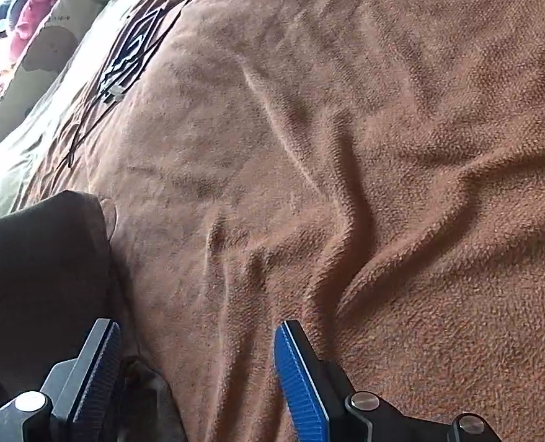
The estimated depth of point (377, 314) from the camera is 15 cm.
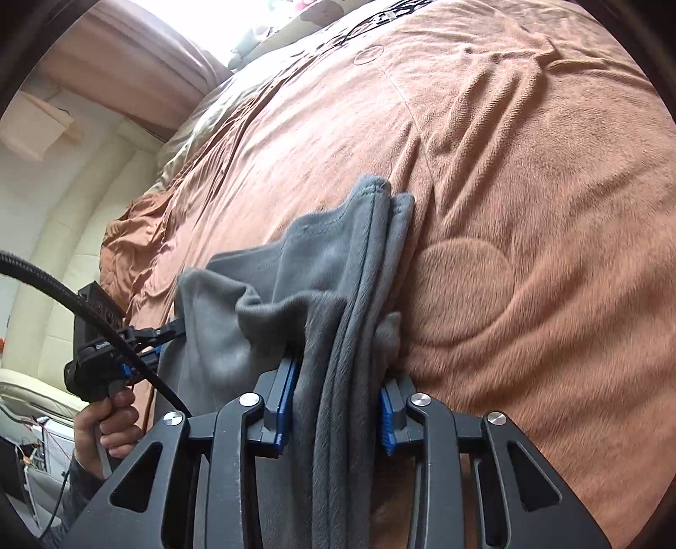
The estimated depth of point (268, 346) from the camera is 12 cm.
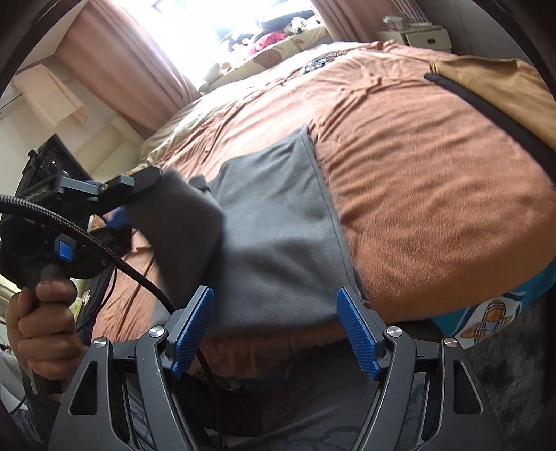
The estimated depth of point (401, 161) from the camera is 21 cm.
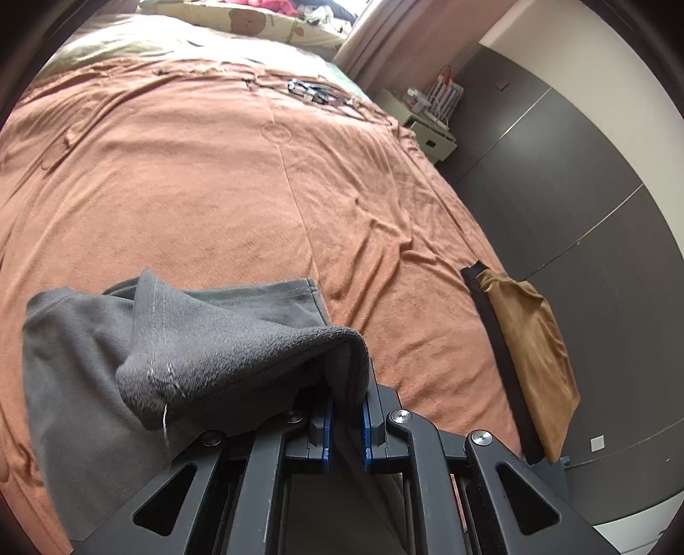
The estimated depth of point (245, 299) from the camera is 20 cm.
